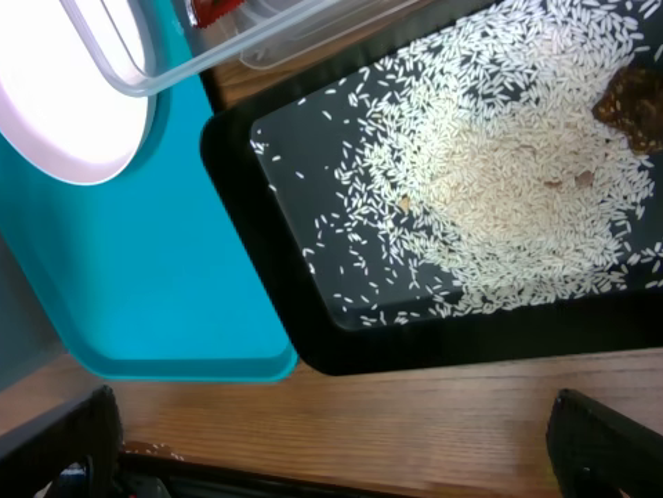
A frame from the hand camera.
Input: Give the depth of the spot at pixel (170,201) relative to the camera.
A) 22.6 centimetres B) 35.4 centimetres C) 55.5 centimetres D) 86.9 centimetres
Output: B
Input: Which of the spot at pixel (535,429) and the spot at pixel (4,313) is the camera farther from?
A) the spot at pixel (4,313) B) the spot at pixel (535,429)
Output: A
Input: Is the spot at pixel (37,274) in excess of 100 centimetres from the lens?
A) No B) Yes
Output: A
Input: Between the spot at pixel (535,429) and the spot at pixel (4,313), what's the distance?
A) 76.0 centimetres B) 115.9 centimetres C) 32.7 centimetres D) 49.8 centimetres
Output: D
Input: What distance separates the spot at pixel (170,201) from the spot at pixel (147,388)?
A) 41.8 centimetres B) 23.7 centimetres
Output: B
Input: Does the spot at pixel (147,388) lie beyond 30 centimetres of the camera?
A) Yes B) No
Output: A
